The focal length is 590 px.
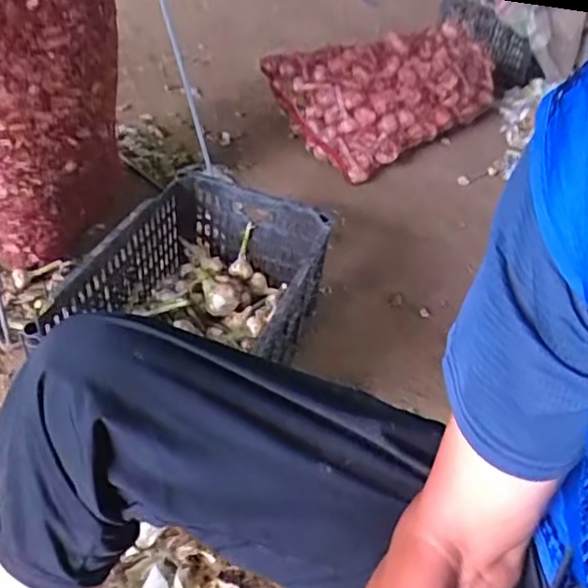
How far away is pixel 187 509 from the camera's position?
41.5 cm

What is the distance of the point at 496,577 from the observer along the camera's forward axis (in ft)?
1.217

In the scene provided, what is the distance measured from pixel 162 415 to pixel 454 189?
48.65 inches

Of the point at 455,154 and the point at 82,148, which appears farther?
the point at 455,154

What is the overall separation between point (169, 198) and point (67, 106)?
0.701ft

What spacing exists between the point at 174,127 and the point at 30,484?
4.540 feet

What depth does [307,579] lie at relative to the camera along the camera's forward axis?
420 mm

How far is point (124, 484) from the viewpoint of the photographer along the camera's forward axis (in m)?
0.415

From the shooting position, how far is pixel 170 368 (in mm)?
418

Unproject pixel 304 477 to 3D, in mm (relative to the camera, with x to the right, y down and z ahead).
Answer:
(8, 130, 416)

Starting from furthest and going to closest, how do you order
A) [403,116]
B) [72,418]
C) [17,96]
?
[403,116], [17,96], [72,418]

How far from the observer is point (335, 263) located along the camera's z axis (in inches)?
46.59

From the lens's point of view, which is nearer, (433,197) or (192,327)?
(192,327)

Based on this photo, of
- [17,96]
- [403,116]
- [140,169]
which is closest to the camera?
[17,96]

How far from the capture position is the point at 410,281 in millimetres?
1227

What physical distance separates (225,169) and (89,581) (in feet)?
3.612

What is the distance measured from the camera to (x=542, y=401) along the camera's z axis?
0.287 meters

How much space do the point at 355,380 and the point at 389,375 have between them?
2.57 inches

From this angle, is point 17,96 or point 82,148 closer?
point 17,96

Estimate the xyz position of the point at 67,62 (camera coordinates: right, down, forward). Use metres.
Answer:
(-0.350, -0.358, 0.908)

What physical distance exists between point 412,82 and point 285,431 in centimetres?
130.6

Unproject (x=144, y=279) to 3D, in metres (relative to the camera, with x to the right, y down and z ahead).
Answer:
(-0.251, -0.024, 0.987)

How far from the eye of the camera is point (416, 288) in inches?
47.38
